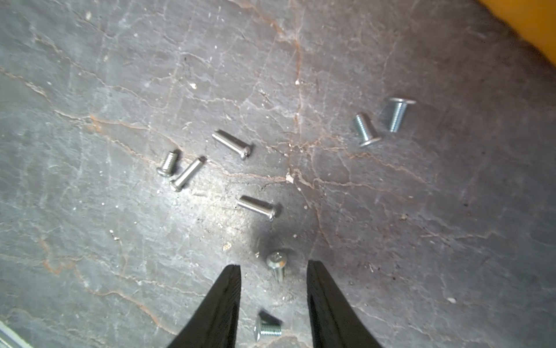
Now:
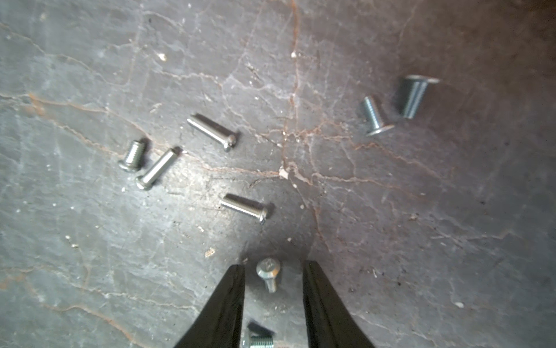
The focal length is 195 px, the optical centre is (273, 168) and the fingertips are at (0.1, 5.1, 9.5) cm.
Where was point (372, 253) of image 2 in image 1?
[368, 249]
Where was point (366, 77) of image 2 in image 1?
[357, 99]
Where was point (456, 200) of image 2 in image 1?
[442, 202]
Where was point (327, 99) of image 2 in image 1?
[325, 117]
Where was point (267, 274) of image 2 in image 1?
[275, 264]
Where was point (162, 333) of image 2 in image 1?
[184, 318]
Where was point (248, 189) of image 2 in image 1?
[259, 192]
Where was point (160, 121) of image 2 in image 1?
[190, 136]
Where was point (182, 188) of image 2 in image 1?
[206, 190]
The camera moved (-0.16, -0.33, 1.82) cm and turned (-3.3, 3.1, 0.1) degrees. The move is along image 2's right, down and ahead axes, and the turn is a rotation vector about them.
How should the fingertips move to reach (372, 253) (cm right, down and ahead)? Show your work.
Match in image 1: (368, 249)
Lens distortion: small
Corrected for the turn = (368, 249) rotated by (3.3, -3.1, -0.1) degrees = (354, 234)
Shift in y = 234 - 253 = -19 px
Pixels from centre = 234 - 168 = 66 px
Depth = (focal length * move down - pixels from centre * move ahead) / shift = (195 * (-0.33) - 66 * 1.82) / (-19) = (-64.35 - 120.12) / (-19) = -184.47 / (-19) = 9.7 cm
Right of the camera: about 4.9 cm
Down from the camera: about 3.9 cm
From the fingertips = (right, down, depth) - fingertips = (4.9, 3.9, 9.7) - (0.1, 5.1, 9.5) = (4.8, -1.2, 0.2) cm
Would closing now pinch that exact spot? maybe
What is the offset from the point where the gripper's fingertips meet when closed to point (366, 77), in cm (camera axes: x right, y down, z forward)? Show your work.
Match in image 1: (357, 99)
Lens distortion: small
Corrected for the turn = (357, 99) rotated by (3.3, -3.1, -0.1) degrees = (346, 88)
Shift in x = 346 - 366 = -20 px
Pixels from centre = 346 - 273 = 73 px
Depth = (focal length * move right - pixels from centre * move ahead) / shift = (195 * (-0.16) - 73 * 1.82) / (-20) = (-31.2 - 132.86) / (-20) = -164.06 / (-20) = 8.2 cm
Right of the camera: about 3.9 cm
Down from the camera: about -3.6 cm
From the fingertips = (right, down, depth) - fingertips = (3.9, -3.6, 8.2) - (0.1, 5.1, 9.5) = (3.8, -8.7, -1.3) cm
Would closing now pinch that exact spot? no
